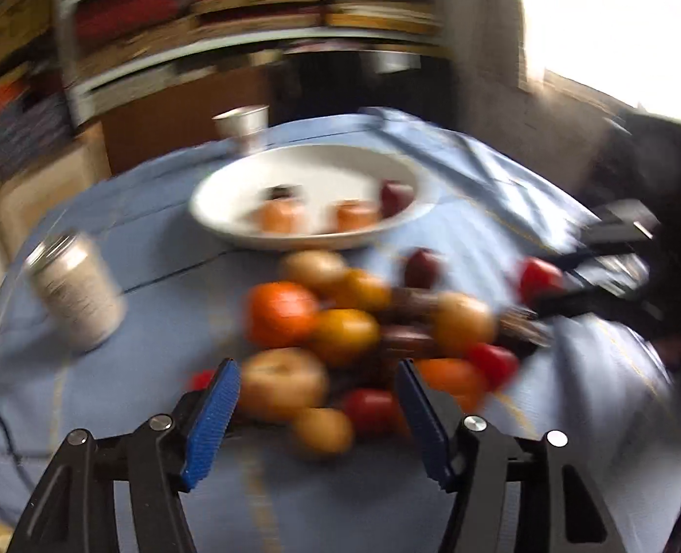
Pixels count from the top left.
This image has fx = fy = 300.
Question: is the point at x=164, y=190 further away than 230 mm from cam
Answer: yep

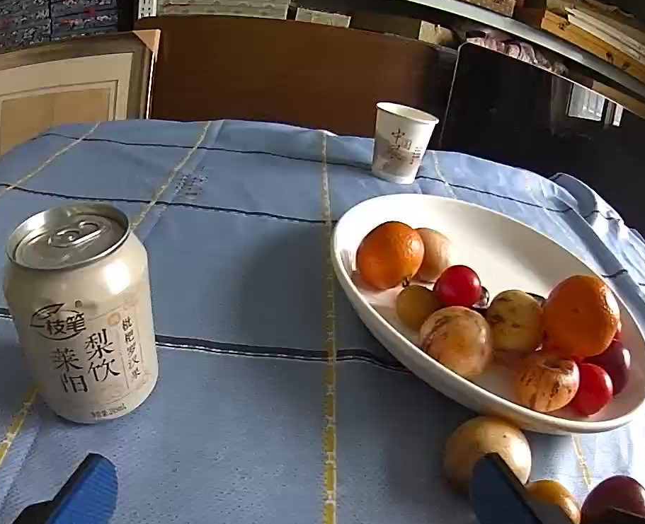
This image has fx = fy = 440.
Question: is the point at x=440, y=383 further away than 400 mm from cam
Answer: nope

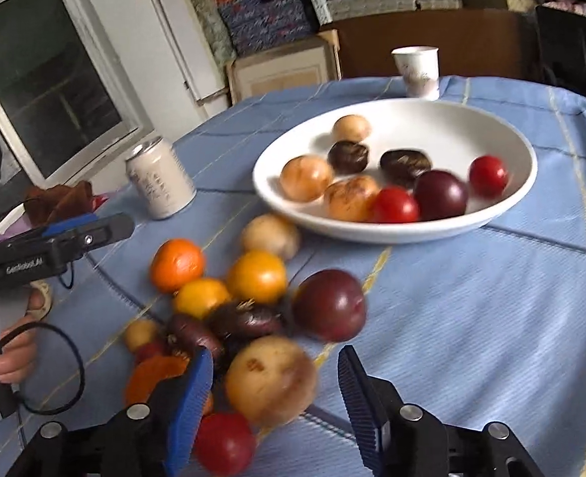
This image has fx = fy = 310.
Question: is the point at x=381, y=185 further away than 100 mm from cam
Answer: yep

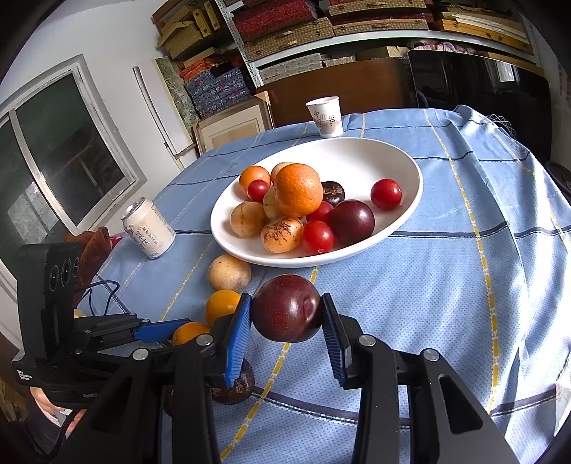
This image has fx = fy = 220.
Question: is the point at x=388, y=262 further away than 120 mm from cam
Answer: yep

